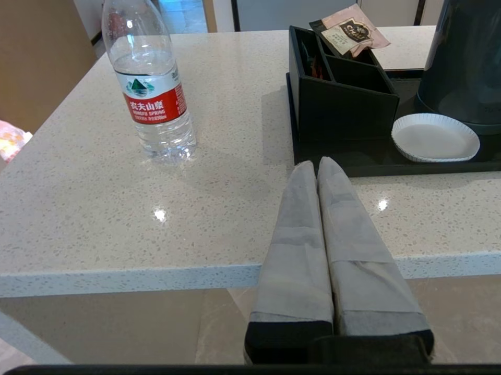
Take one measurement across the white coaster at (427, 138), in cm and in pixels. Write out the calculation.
Physical size ≈ 10.4 cm
Edge pixels: (391, 138), (478, 138)
Size in pixels = 478 - 391 = 87 px
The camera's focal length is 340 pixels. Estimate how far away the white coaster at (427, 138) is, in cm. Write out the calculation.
Depth = focal length · physical size / size in pixels = 340 · 10.4 / 87 = 40.6 cm
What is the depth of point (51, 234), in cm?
34.3
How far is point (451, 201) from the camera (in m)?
0.359
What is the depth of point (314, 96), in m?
0.385
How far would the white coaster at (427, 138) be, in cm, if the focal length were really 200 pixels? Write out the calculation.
Depth = focal length · physical size / size in pixels = 200 · 10.4 / 87 = 23.9 cm
